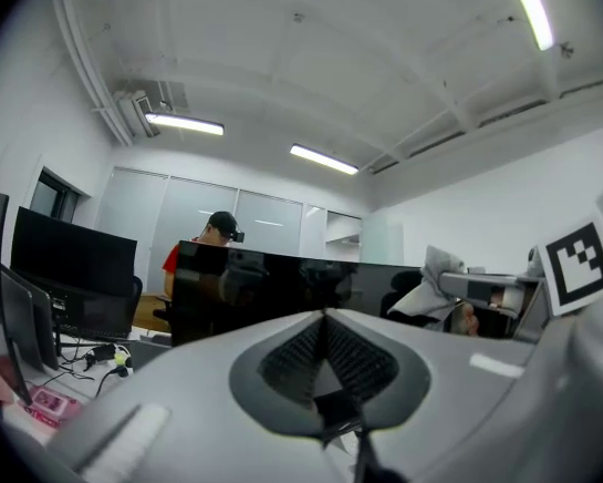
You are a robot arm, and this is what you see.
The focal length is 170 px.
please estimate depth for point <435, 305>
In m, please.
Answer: 0.16 m
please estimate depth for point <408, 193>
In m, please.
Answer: 2.79 m
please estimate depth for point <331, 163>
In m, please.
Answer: 2.47 m
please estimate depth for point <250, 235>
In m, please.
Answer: 2.68 m
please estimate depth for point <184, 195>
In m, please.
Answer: 2.34 m
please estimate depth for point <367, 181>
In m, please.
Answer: 3.76 m
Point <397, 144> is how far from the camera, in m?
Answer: 1.97 m
